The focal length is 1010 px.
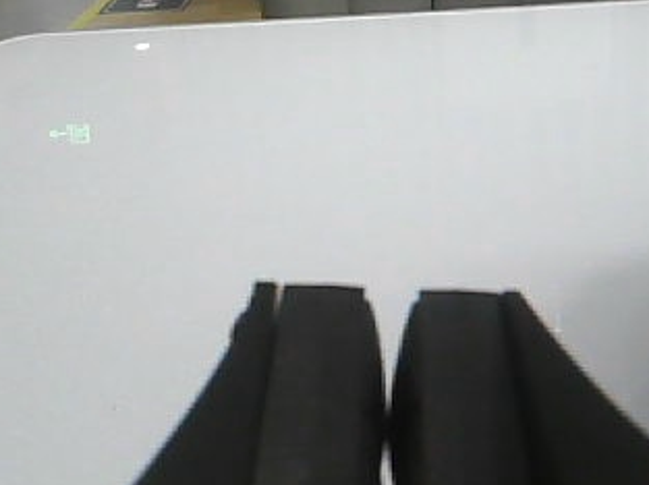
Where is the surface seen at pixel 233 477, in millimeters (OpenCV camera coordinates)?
(-7, 18, 83)

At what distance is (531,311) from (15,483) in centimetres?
32.8

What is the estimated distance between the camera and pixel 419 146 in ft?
2.091

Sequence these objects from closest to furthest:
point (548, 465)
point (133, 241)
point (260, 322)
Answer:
point (548, 465) < point (260, 322) < point (133, 241)

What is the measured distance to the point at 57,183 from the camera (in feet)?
2.060

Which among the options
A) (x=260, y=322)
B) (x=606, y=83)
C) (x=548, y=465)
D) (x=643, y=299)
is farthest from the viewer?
(x=606, y=83)

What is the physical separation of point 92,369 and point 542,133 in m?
0.322

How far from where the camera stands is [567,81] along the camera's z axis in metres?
0.713

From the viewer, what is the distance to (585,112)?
26.06 inches

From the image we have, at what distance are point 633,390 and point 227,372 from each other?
0.342 meters

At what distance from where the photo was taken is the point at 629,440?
0.086 meters

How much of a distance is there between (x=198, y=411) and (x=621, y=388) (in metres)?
0.348

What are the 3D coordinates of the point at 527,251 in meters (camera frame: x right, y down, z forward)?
(0.103, 0.005, 0.512)

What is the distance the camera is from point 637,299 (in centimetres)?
46.6

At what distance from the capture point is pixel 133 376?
0.451 meters

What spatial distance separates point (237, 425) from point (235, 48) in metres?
0.760

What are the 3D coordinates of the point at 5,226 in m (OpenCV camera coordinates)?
(-0.175, -0.010, 0.580)

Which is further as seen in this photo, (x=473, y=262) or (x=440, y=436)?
(x=473, y=262)

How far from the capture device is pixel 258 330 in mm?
106

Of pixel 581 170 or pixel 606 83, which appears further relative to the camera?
pixel 606 83

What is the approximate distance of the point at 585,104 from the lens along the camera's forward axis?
67.2 centimetres

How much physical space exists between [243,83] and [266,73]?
2.4 cm

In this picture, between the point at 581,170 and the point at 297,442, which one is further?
the point at 581,170
